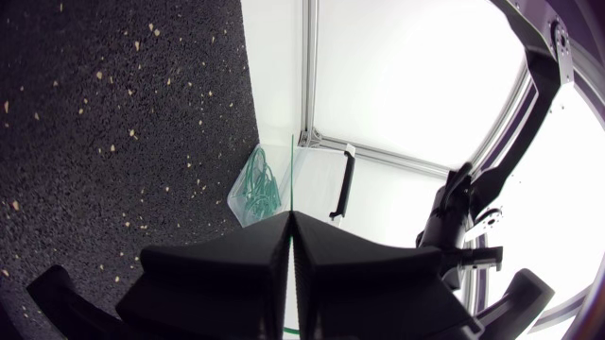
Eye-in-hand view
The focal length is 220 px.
Point (216, 123) lies at roughly 10.2 inches from the camera.
The z-distance from the camera to point (271, 139) is 20.6 inches.
The segment joining point (216, 123) and point (135, 277) has a length of 8.2 inches.
The estimated depth of point (216, 195) from the camera is 11.8 inches.
